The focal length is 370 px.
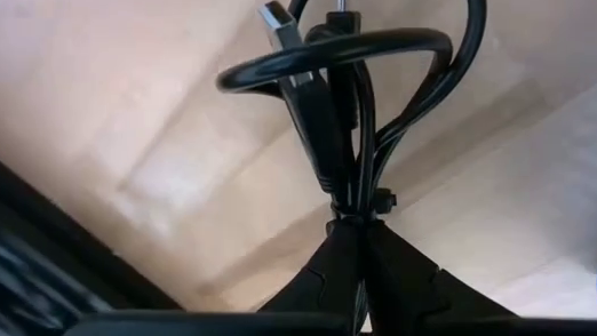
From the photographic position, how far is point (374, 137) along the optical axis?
0.10 meters

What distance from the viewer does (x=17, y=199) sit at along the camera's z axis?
0.14 metres

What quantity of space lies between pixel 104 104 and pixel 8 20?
3.6 cm

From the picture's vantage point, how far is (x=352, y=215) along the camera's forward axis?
10.1 centimetres

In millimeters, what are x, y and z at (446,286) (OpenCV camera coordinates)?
(26, 21, 64)

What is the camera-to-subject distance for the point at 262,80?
76mm

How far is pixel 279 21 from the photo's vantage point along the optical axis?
8.1 cm

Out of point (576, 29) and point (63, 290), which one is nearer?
point (576, 29)

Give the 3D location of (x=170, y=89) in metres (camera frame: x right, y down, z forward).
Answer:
(-0.039, -0.024, 0.116)

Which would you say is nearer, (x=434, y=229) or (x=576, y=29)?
(x=576, y=29)

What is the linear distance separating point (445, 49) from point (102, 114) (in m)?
0.11

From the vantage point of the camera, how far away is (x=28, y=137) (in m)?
0.13

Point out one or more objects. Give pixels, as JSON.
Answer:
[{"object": "coiled black cable", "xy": [347, 72]}]

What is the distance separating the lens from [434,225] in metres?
0.12

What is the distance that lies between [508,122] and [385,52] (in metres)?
0.05

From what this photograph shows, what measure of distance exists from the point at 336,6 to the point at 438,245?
0.270 feet

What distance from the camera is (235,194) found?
0.423 feet

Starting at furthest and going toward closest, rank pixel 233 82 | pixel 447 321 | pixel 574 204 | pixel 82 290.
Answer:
pixel 82 290 > pixel 574 204 > pixel 233 82 > pixel 447 321
